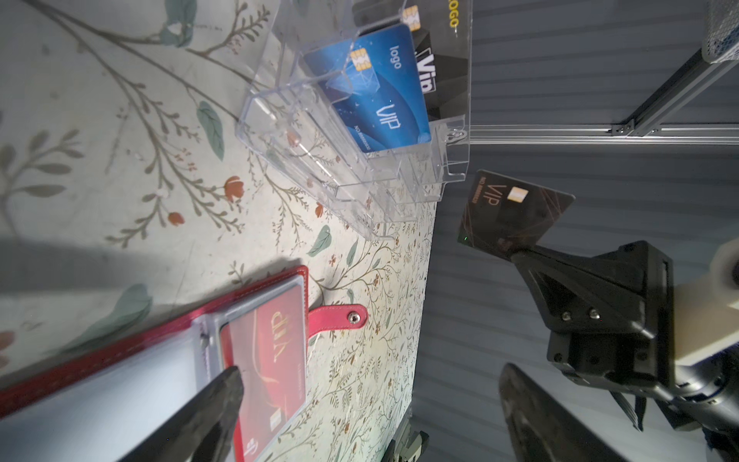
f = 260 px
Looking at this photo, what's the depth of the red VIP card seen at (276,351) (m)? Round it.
0.15 meters
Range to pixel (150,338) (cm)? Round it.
10 centimeters
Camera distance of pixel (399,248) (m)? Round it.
0.43 meters
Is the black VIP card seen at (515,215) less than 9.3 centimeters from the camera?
Nope
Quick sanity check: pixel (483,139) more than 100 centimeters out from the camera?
Nope
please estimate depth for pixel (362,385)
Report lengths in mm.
342 millimeters
